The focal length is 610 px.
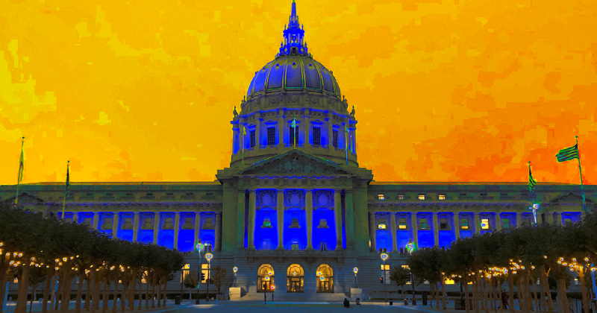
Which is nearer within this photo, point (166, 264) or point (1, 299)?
point (1, 299)

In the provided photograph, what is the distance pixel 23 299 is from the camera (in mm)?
45719

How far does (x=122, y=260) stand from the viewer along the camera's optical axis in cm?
5772

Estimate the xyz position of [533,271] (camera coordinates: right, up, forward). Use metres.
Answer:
(21.09, -10.33, 54.81)

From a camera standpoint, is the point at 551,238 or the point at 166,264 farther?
the point at 166,264

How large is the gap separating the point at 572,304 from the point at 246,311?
104 feet

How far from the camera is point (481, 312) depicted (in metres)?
64.4

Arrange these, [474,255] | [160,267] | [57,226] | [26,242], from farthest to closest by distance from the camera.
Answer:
[160,267], [474,255], [57,226], [26,242]

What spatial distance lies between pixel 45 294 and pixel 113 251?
660cm

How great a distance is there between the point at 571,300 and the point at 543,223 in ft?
47.9

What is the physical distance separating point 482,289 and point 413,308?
30.0 ft

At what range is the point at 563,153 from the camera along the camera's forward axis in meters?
66.4

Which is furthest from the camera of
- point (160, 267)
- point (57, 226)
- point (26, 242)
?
point (160, 267)

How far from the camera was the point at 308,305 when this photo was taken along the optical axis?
78.0 m

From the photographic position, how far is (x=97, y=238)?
5406 cm

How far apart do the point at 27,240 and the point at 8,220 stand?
1.73 meters

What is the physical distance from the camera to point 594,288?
197 feet

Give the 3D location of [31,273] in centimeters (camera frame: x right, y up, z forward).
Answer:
(-2700, -1190, 6194)

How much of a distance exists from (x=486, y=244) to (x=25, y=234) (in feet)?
130

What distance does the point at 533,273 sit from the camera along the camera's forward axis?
55.7m

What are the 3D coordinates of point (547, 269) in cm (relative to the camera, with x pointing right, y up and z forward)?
(2144, -974, 5272)

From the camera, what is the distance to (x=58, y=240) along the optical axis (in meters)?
46.7

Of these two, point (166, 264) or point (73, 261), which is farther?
point (166, 264)
